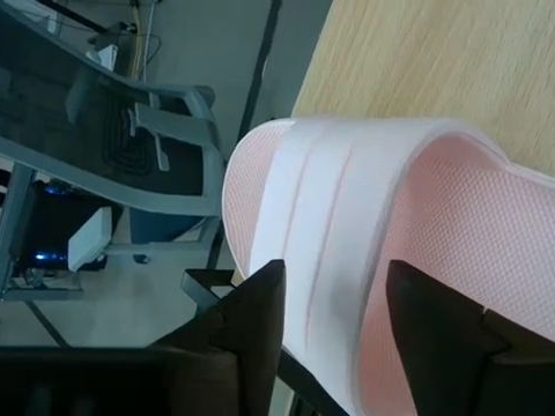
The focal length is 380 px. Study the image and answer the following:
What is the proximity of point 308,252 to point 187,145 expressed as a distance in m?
1.112

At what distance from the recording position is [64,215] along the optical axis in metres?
2.451

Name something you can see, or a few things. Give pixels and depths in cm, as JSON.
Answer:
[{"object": "strap", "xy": [330, 208], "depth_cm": 11.6}]

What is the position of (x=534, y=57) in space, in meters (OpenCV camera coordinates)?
(0.098, -0.058, 0.136)

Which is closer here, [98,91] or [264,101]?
[98,91]

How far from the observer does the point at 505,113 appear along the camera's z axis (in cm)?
13.9

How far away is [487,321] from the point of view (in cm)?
6.5

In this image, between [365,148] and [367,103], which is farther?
[367,103]

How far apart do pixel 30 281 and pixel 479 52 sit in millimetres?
3095

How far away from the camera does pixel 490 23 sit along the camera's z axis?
0.490 ft

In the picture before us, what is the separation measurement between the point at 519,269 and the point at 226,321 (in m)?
0.112

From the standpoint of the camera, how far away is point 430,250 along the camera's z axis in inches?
5.88

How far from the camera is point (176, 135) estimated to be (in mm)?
1139

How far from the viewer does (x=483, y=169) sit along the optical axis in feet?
0.458

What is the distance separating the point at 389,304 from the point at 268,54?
1.948 metres

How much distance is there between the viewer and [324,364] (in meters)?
0.113

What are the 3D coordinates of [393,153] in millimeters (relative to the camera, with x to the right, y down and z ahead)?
(34, -16, 106)
